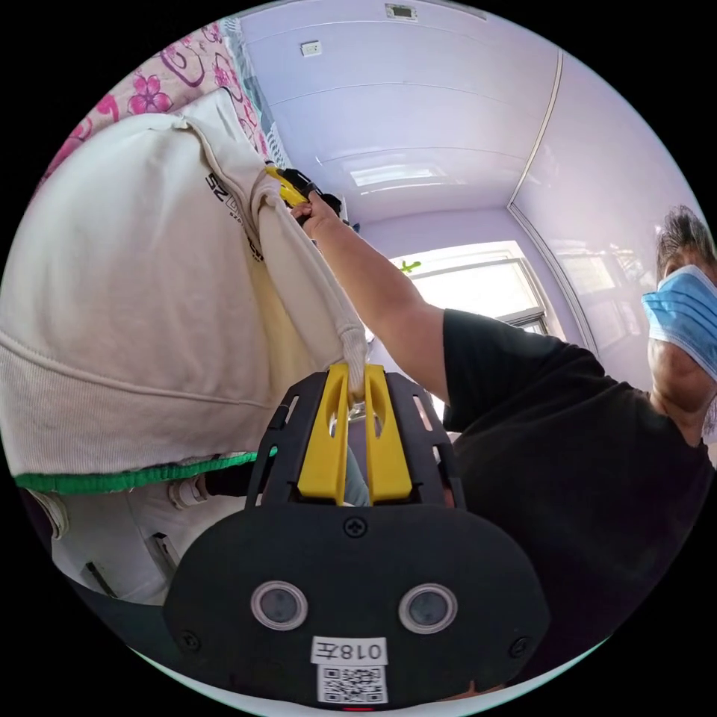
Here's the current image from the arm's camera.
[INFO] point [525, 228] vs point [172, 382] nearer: point [172, 382]
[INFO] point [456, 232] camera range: 170 centimeters
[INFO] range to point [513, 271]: 167 centimeters
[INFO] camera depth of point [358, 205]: 154 centimeters
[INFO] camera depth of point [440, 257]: 176 centimeters
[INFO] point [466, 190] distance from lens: 149 centimeters
